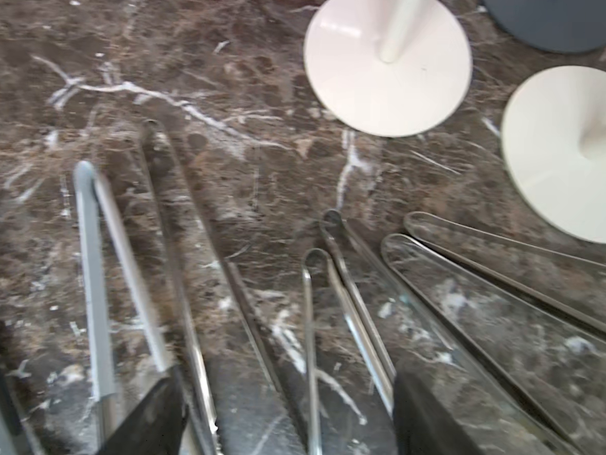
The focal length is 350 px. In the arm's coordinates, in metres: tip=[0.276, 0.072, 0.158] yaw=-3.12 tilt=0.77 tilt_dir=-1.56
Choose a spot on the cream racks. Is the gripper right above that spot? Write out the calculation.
Cream racks: at (386, 62)
Spot straight below the gripper: (287, 346)
Offset right in the picture ≈ 0.082 m
Offset up in the picture ≈ 0.207 m
Picture right, in the arm's axes = (cos(yaw), sin(yaw)) = (cos(-3.12), sin(-3.12)) = (-1.000, -0.022)
Picture up, in the arm's axes = (-sin(yaw), cos(yaw)) = (0.022, -1.000)
Move = offset right * picture right + offset up * picture up = 0.082 * (-1.000, -0.022) + 0.207 * (0.022, -1.000) = (-0.077, -0.209) m
Target = tip + move = (0.276, 0.072) + (-0.077, -0.209) = (0.199, -0.137) m
Length of the move = sqrt((-0.077)^2 + (-0.209)^2) = 0.223 m
Lined up (within 0.02 m)? 0.223 >= 0.02, so no
